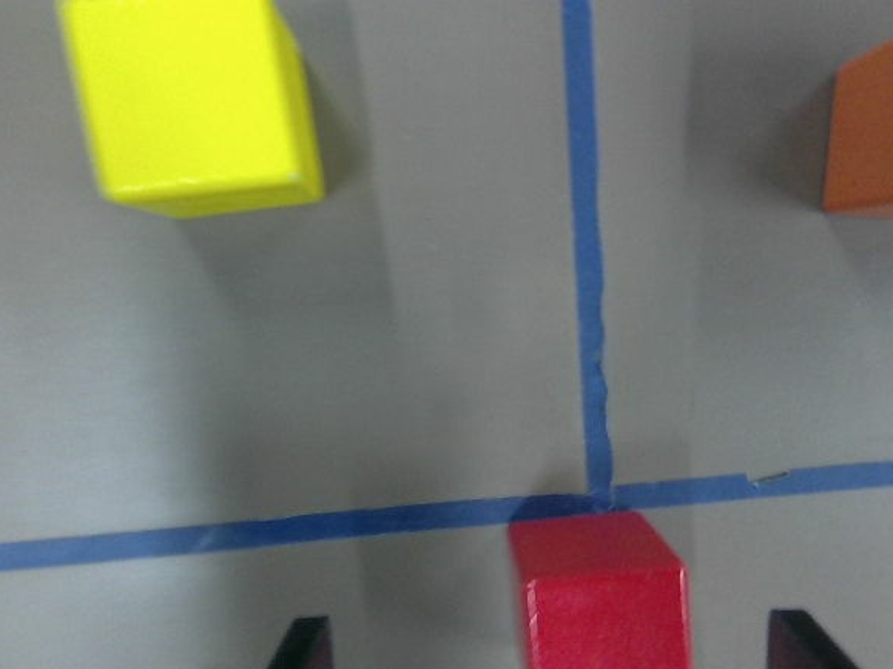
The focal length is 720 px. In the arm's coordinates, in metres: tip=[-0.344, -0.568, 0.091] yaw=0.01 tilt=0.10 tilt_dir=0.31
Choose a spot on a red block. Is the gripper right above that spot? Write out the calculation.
Red block: pixel (602, 584)
Going straight down, the gripper lands at: (500, 514)
Offset right in the picture ~ 0.025 m
Offset up in the picture ~ -0.008 m
Picture right, in the arm's axes = (cos(yaw), sin(yaw)) = (cos(0.01), sin(0.01)) = (1.000, 0.010)
Picture up, in the arm's axes = (-sin(yaw), cos(yaw)) = (-0.010, 1.000)
Move = offset right * picture right + offset up * picture up = 0.025 * (1.000, 0.010) + (-0.008) * (-0.010, 1.000) = (0.025, -0.008) m
New position = tip + move = (-0.344, -0.568) + (0.025, -0.008) = (-0.319, -0.576) m
Distance to move = sqrt(0.025**2 + (-0.008)**2) = 0.026 m
Lined up (within 0.02 m)? 0.026 >= 0.02, so no
